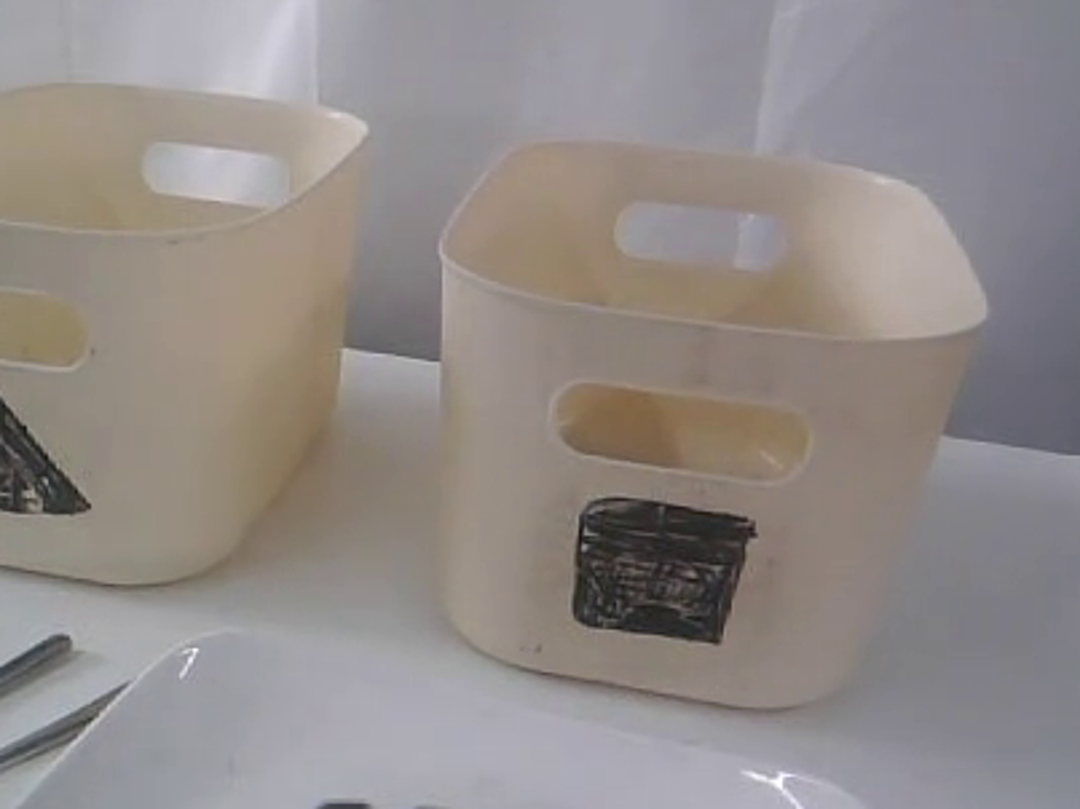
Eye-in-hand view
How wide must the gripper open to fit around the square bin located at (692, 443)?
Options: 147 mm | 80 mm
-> 147 mm
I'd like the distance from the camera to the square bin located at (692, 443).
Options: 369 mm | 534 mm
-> 534 mm
